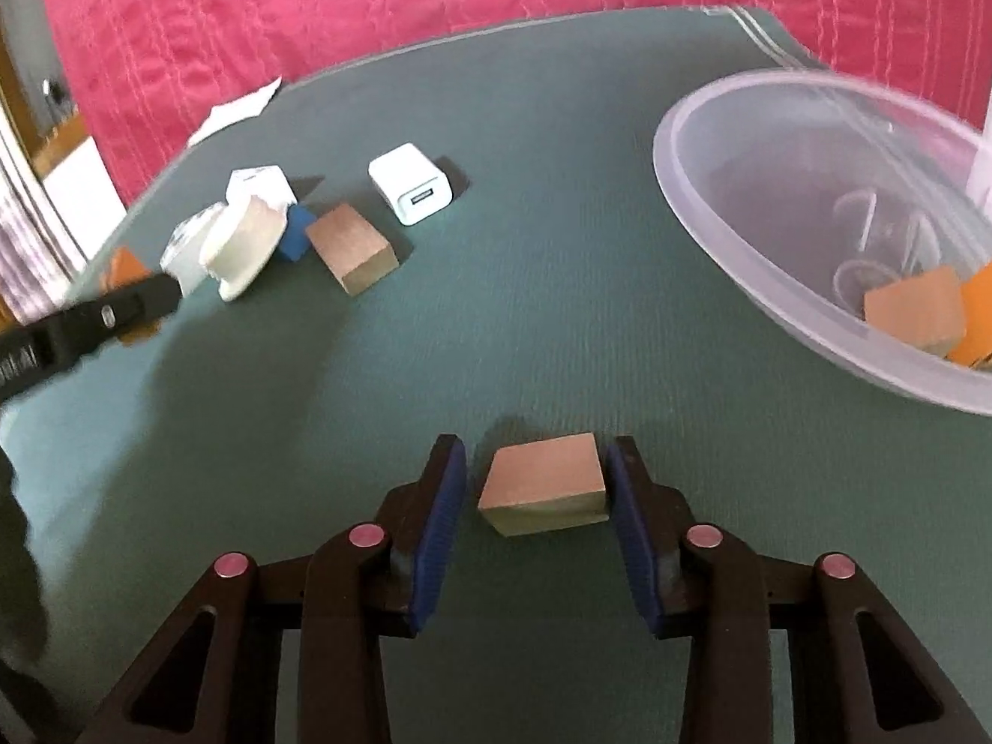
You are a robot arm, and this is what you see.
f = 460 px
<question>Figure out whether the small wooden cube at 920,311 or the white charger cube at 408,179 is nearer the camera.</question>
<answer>the small wooden cube</answer>
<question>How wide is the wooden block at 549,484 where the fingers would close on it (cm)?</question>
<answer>Close to 3.1 centimeters.</answer>
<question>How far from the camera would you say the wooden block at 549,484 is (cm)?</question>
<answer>Its depth is about 11.2 centimeters.</answer>
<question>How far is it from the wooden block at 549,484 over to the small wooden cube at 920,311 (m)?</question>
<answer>0.134 meters</answer>
